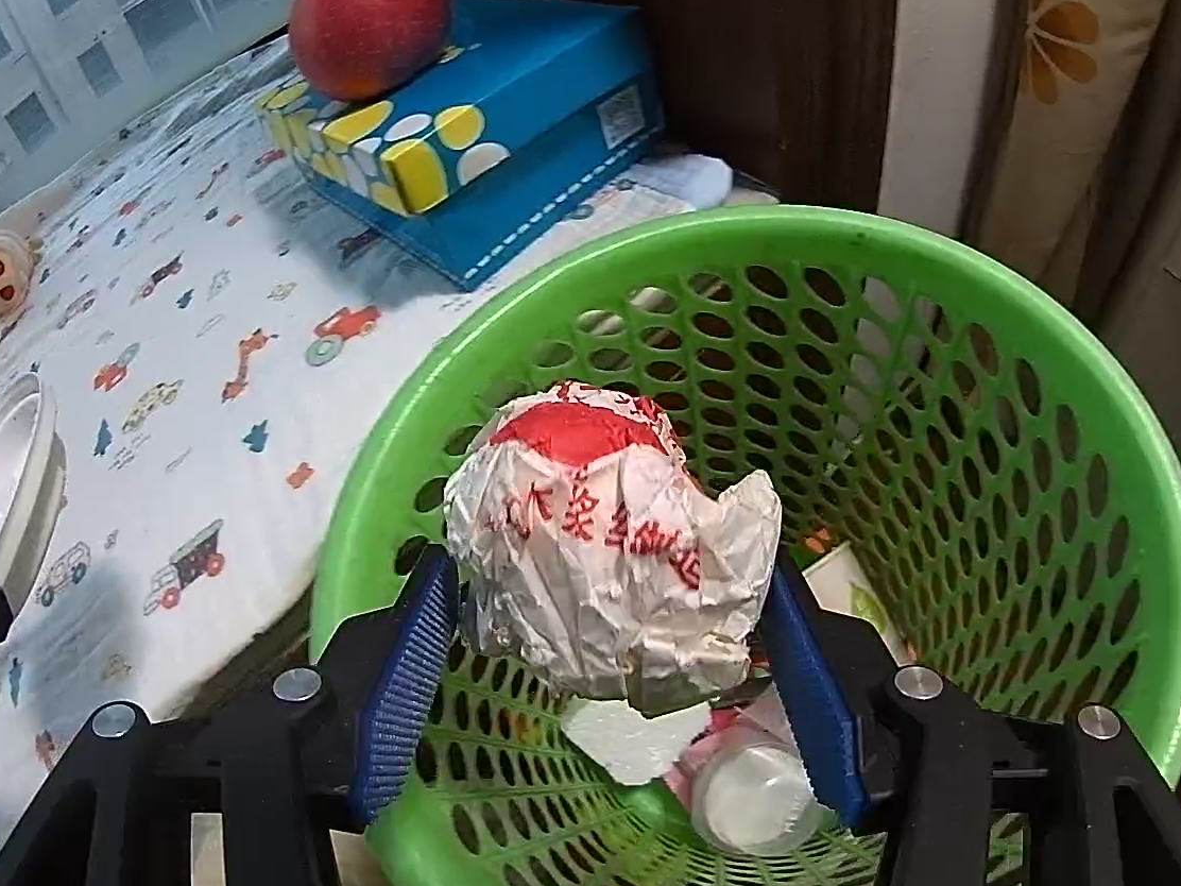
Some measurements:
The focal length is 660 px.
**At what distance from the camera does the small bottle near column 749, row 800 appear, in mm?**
About 277 millimetres.

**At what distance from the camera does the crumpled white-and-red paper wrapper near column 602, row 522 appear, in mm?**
About 92 millimetres.

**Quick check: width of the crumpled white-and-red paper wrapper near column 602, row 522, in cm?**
Just about 5.5 centimetres.

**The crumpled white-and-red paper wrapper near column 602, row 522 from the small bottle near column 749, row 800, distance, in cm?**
My estimate is 27.1 centimetres.

